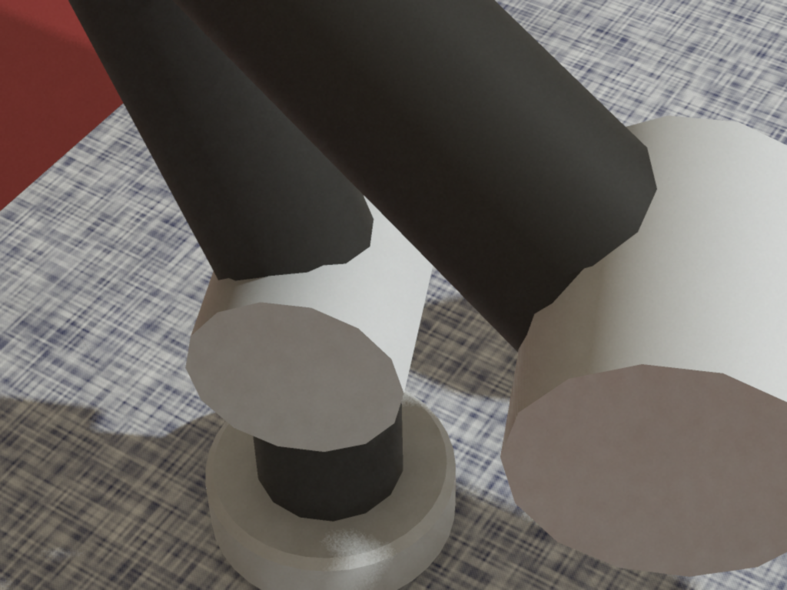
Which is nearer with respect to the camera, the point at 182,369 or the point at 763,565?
the point at 763,565

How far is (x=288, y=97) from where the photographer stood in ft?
1.60

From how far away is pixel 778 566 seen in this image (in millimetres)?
778

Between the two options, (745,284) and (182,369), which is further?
(182,369)

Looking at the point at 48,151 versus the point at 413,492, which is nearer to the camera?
the point at 413,492

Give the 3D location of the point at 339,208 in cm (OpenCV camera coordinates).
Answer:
(-2.0, -3.2, 64.9)

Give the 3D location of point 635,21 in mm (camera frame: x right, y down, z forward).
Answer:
(148, -168, 1057)

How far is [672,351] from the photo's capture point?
419 mm

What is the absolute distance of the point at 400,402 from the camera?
66.8 cm

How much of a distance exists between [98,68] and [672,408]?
165.1 centimetres

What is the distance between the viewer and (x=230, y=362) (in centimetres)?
66.8

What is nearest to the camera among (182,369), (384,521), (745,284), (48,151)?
(745,284)

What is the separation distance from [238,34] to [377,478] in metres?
0.31

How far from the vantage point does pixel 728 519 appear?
454mm

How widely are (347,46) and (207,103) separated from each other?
0.14 meters

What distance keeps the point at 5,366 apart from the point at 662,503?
494mm

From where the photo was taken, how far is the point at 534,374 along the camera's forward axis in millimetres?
442

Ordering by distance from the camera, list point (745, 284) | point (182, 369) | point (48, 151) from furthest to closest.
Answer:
point (48, 151) > point (182, 369) > point (745, 284)

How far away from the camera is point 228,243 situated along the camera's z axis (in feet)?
2.11

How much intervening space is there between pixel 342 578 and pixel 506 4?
1.482 feet

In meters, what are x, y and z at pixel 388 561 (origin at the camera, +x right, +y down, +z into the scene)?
(-0.002, 0.115, 0.749)

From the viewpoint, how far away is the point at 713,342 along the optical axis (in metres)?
0.42

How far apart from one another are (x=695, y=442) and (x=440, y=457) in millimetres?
353
